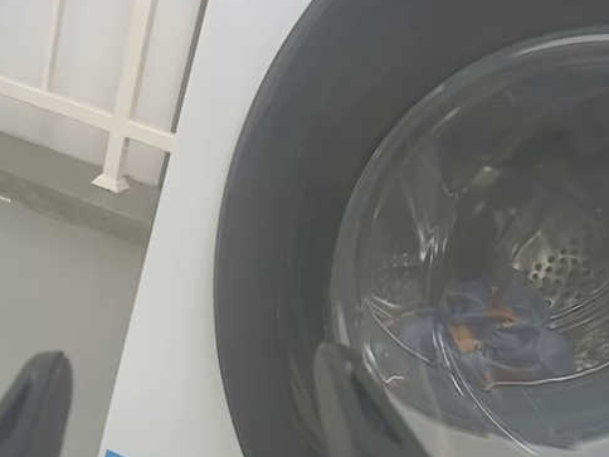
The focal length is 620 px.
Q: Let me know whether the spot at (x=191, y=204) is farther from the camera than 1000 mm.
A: Nope
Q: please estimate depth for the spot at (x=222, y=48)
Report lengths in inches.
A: About 17.7 in
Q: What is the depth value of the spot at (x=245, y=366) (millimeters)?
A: About 490 mm
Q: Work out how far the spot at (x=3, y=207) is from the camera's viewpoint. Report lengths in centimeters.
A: About 125.8 cm
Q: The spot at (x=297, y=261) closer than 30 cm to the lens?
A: Nope
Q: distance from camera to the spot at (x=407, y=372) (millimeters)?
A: About 533 mm
